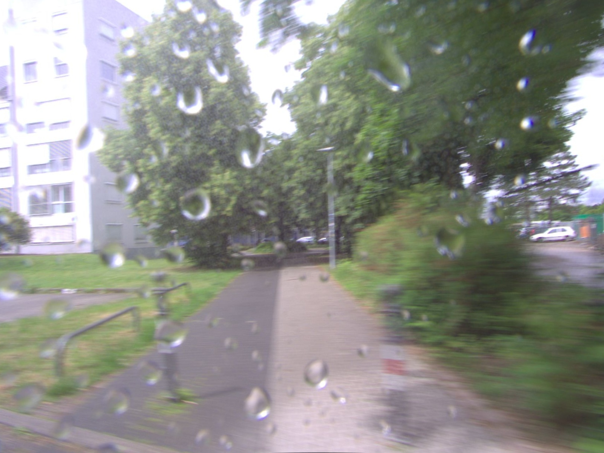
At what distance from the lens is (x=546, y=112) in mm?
2639

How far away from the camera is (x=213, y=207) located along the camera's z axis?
1547 cm

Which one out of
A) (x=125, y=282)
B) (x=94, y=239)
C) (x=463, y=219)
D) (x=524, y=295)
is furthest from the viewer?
(x=94, y=239)

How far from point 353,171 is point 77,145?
2359cm

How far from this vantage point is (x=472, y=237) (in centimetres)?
448

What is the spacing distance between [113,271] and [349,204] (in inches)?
435

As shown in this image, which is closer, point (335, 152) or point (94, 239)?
point (335, 152)

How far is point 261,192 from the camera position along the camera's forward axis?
17.1m

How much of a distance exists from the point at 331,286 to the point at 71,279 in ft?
29.9

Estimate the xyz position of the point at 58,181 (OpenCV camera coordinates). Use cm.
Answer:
(-1845, -328, 2904)

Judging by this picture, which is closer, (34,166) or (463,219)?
(463,219)

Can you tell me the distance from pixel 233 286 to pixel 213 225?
652 centimetres

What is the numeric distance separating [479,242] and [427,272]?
734mm

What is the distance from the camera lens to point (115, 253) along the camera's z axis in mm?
29769

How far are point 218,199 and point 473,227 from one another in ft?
39.8

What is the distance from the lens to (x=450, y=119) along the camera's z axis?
2926mm

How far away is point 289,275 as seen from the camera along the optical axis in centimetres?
1313

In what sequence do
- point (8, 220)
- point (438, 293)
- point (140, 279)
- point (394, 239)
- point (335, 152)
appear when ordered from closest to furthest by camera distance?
point (438, 293)
point (394, 239)
point (140, 279)
point (335, 152)
point (8, 220)

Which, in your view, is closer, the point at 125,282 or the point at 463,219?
the point at 463,219

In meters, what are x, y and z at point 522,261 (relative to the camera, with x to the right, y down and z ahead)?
(2.42, 0.37, 3.96)

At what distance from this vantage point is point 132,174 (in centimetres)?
1683

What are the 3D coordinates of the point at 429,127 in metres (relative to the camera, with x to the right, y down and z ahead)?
(0.92, -0.69, 2.64)

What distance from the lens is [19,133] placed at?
99.7ft
